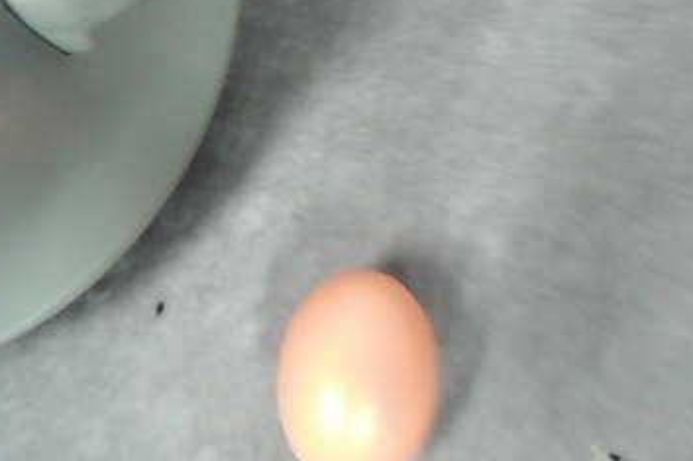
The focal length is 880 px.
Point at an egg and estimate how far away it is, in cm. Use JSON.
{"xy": [356, 379], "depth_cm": 22.3}
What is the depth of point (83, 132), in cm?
20.6
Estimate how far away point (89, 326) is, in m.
0.281
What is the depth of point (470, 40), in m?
0.268
